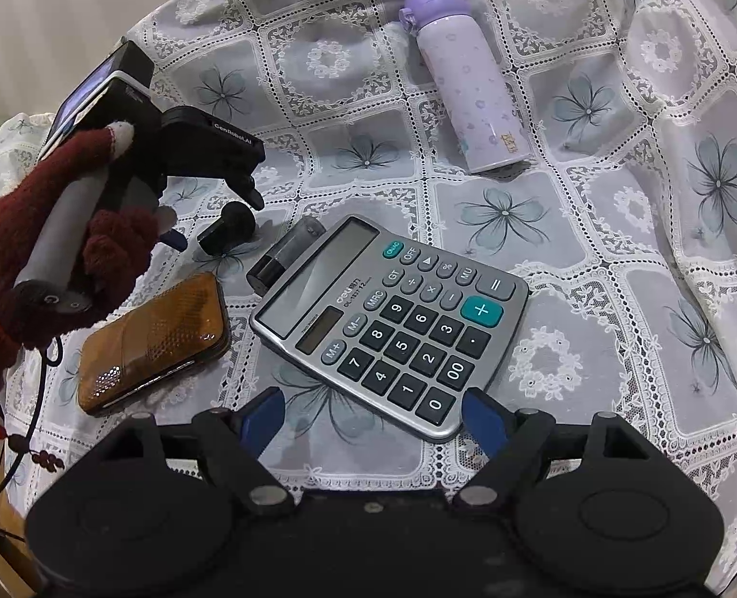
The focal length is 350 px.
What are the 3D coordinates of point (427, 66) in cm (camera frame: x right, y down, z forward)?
(5.4, -21.9, 28.5)

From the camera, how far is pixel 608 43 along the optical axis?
219mm

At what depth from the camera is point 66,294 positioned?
129 mm

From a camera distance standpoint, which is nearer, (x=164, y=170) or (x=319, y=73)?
(x=164, y=170)

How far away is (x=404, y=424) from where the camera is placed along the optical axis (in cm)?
16.9

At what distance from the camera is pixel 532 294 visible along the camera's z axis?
0.675 feet

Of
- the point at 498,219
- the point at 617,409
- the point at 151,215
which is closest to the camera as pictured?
the point at 617,409

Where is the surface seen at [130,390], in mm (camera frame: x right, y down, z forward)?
(-173, 65, 215)

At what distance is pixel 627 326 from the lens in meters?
0.168

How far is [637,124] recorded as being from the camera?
21.1 centimetres

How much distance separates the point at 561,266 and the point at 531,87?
7.48 inches

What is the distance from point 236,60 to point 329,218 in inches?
8.13

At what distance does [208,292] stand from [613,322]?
0.271 meters

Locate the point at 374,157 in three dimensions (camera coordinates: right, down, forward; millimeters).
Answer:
(6, -151, 366)

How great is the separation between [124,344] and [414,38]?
0.377 metres

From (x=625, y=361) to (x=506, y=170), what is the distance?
206mm

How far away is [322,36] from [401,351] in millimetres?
315

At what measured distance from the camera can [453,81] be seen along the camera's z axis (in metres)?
0.266

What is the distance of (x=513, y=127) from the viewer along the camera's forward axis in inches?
10.58

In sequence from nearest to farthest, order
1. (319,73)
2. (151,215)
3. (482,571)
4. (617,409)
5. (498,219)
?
(482,571), (617,409), (151,215), (498,219), (319,73)

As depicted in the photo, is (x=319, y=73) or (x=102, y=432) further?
(x=319, y=73)

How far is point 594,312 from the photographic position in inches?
7.19

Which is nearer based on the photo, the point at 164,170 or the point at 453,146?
the point at 164,170
